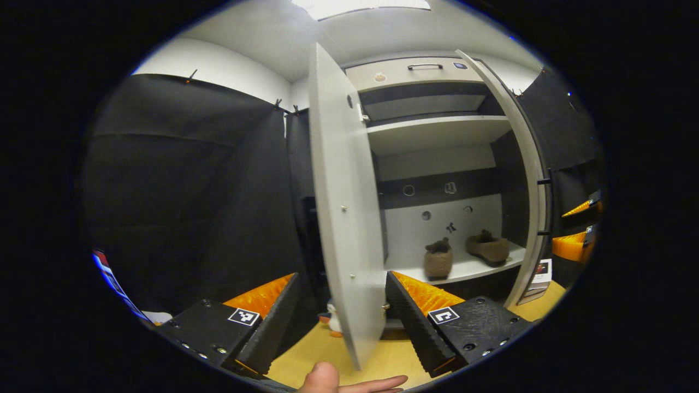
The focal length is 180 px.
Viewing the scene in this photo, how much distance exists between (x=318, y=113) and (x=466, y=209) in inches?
26.34

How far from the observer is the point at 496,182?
1.725 feet

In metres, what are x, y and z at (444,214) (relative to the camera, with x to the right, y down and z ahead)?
(0.378, 0.070, 0.622)

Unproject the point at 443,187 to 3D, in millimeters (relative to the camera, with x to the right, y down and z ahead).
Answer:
(366, -53, 616)

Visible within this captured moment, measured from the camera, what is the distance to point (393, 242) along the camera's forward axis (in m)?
0.71

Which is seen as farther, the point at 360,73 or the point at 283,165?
the point at 283,165

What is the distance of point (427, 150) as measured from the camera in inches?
24.60

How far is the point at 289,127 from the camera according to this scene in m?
0.93

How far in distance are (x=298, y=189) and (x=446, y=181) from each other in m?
0.72

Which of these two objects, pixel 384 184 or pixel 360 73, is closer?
pixel 360 73

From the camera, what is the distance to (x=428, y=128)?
1.404ft

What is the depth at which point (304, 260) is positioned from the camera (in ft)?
3.02

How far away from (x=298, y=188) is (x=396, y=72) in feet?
2.52

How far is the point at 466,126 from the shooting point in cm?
38.7

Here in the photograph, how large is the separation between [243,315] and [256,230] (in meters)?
0.75

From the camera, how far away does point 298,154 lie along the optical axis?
92.0 centimetres

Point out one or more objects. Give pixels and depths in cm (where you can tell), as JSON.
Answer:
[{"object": "drawer", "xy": [415, 73], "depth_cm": 39.0}, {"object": "card", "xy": [540, 273]}, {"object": "floor", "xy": [393, 355]}, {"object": "small toy", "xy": [332, 322]}]

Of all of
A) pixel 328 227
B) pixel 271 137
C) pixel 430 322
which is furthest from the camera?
pixel 271 137
